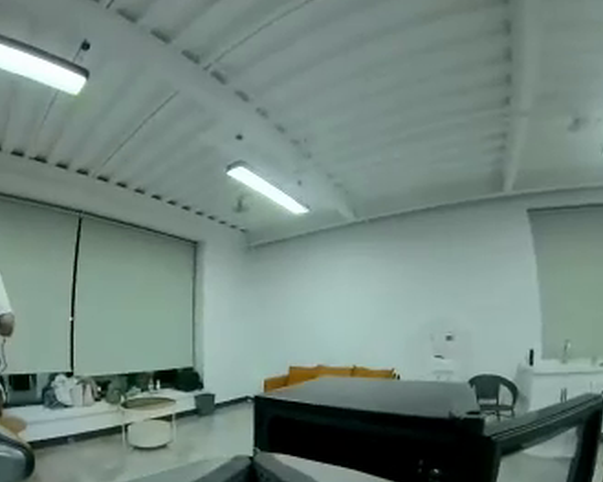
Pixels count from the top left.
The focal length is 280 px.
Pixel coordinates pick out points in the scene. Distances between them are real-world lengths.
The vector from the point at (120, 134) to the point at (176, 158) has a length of 61cm.
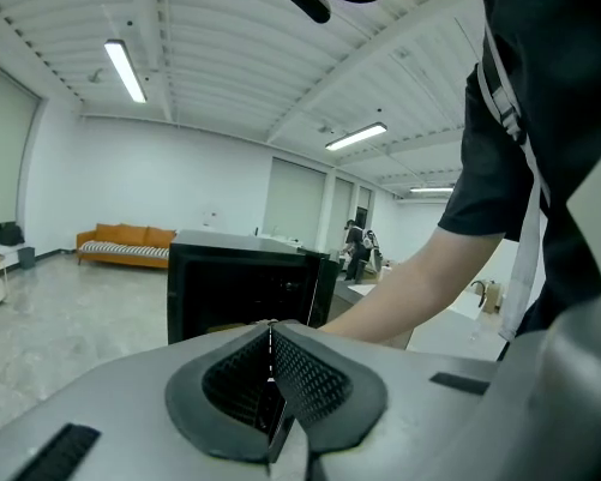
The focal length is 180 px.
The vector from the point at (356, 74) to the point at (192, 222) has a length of 331cm.
